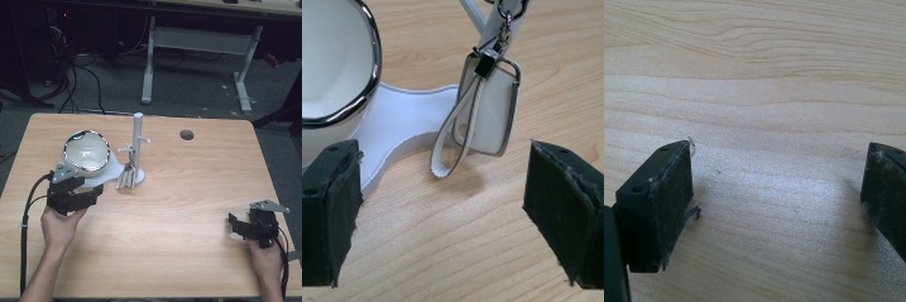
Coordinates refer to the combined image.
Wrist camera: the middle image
Which is closer to the camera if you compare the spot at pixel (486, 241) and the spot at pixel (426, 59)? Tell me briefly. Answer: Looks like the spot at pixel (486, 241).
Give an estimate of the distance between the spot at pixel (426, 59) and the spot at pixel (362, 225). Use inches. Tell me briefly. Answer: approx 7.3 inches
Which is further off, the spot at pixel (362, 225) or the spot at pixel (397, 83)? Tell me briefly. Answer: The spot at pixel (397, 83) is the farther one.
I want to know how far the spot at pixel (397, 83) is from the spot at pixel (499, 269). Use inches. Tell me briefly. Answer: Looks like 6.8 inches.
